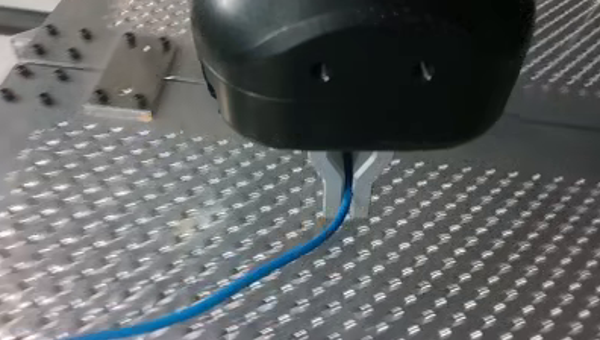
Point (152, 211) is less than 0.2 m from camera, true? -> no
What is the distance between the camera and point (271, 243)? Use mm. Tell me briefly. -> The z-distance from the camera to point (271, 243) is 308 mm.
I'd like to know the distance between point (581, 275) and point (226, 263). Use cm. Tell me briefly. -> The actual distance between point (581, 275) and point (226, 263) is close to 24.7 cm.
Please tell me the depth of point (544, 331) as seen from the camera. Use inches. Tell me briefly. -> Point (544, 331) is at a depth of 11.3 in.
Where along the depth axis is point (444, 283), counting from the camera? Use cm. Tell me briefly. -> The camera sees point (444, 283) at a depth of 30.3 cm.
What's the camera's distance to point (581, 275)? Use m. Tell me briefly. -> The camera sees point (581, 275) at a depth of 0.319 m.
